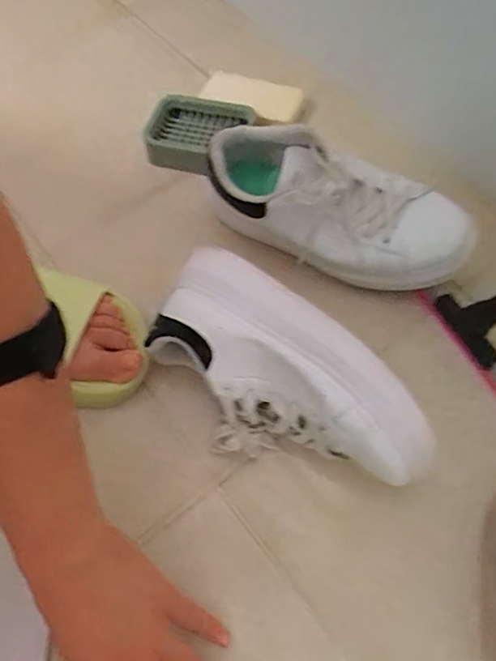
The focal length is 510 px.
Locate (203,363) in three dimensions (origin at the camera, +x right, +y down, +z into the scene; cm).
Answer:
(-3.6, 2.7, 41.2)

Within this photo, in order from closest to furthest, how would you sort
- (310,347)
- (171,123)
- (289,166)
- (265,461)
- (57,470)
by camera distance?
(57,470) < (310,347) < (265,461) < (289,166) < (171,123)

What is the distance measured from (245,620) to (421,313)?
12.25 inches

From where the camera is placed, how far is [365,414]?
0.364 meters

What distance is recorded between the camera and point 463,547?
0.403 m

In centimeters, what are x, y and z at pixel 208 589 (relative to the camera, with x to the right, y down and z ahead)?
(-3.1, 20.5, 40.3)

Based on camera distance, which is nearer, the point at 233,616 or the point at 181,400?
the point at 233,616

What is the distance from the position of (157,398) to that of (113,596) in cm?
18.2

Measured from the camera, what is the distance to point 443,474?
43.2 cm

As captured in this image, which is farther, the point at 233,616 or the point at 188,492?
the point at 188,492

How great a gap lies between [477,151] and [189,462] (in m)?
0.440

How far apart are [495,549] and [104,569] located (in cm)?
28.5

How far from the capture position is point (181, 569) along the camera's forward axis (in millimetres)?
412

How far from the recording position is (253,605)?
39.7cm

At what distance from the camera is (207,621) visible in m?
0.378

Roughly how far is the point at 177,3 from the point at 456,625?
74.3cm

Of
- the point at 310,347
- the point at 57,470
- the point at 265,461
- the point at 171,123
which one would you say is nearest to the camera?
the point at 57,470

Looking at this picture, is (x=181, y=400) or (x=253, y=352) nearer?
(x=253, y=352)

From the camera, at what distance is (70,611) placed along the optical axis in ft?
1.019

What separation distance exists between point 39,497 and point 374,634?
0.275 meters

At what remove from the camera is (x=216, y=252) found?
1.459ft

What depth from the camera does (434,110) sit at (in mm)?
513

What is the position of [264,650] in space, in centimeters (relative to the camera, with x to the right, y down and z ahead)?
(1.3, 24.1, 38.3)
